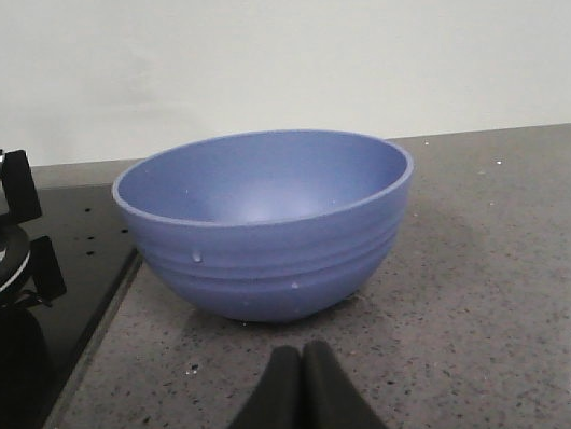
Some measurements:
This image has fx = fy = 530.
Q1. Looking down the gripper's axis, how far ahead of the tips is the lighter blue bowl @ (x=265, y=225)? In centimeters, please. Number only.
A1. 9

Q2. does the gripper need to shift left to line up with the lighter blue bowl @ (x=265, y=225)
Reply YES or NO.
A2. YES.

